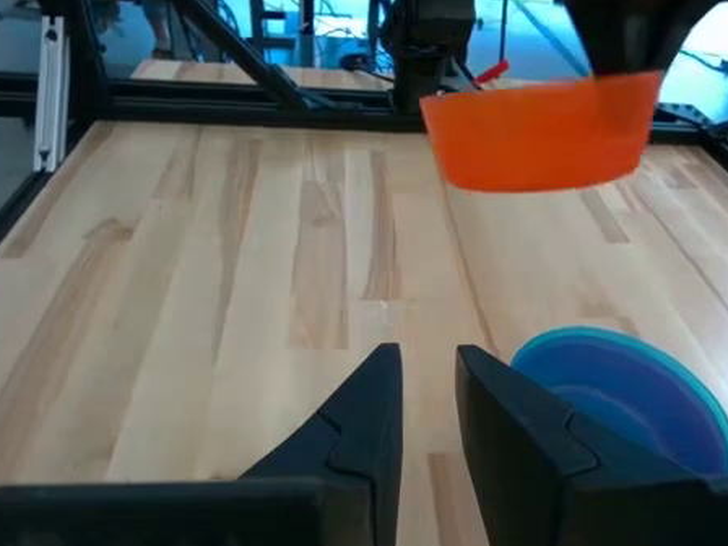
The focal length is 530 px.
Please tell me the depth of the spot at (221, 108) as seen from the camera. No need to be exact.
Approx. 24 inches.

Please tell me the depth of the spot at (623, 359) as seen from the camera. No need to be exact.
Approx. 12 inches.

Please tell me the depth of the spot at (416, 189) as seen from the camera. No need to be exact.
Approx. 21 inches.

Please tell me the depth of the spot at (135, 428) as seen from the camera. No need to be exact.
Approx. 12 inches.

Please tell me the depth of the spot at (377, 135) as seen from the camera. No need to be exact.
Approx. 24 inches.

